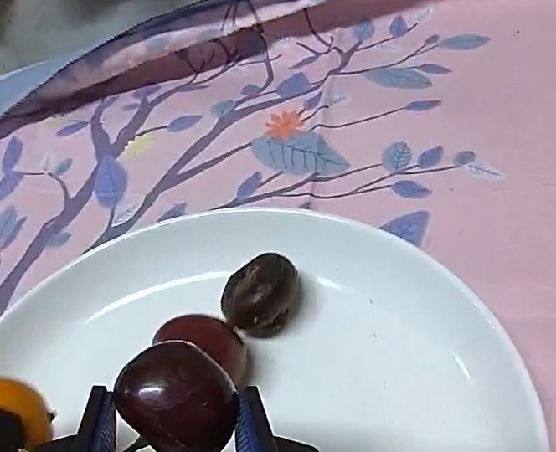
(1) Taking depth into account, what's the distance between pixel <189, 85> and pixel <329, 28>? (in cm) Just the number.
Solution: 13.5
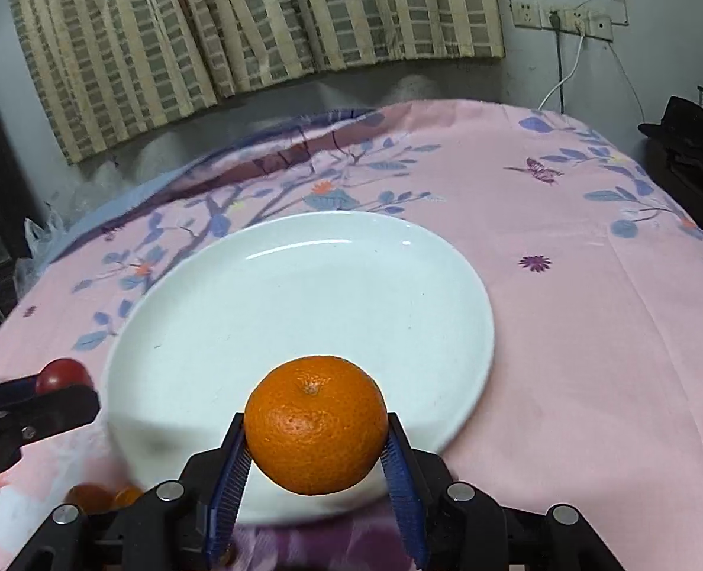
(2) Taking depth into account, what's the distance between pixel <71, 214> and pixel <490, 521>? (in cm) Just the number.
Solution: 139.3
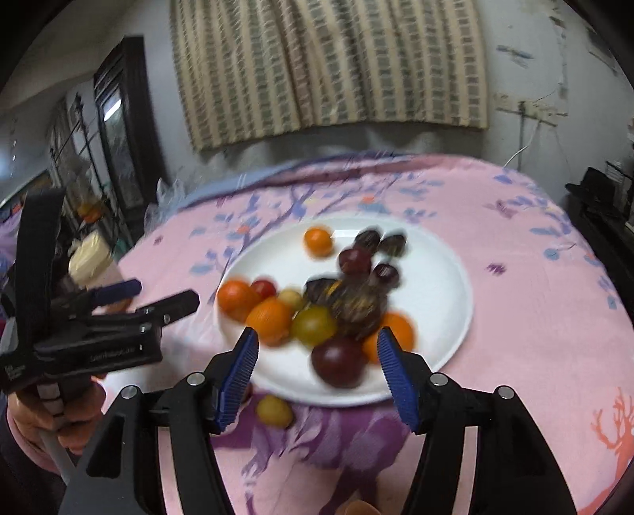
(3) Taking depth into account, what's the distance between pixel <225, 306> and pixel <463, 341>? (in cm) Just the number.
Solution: 21.8
